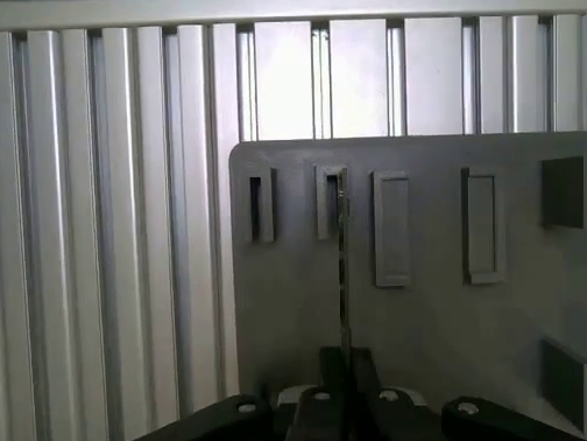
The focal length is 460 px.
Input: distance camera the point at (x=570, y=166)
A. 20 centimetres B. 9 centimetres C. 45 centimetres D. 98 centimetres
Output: A.
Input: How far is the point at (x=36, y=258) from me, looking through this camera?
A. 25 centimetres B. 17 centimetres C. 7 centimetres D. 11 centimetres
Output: A.
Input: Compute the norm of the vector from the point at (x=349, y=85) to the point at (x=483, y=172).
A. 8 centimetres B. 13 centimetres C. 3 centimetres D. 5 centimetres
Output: A.
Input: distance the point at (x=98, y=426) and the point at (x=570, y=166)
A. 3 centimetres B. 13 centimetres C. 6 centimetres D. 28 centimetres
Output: D.
